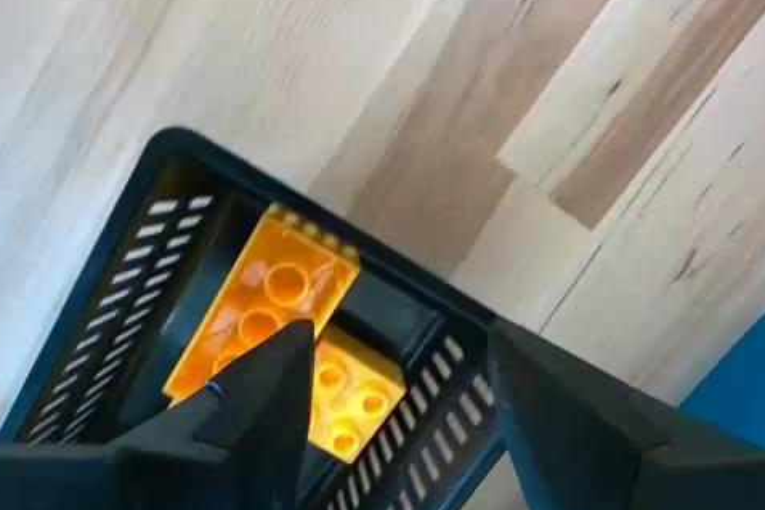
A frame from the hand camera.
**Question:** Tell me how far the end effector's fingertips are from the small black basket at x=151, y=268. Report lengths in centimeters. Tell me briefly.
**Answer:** 8.2 centimeters.

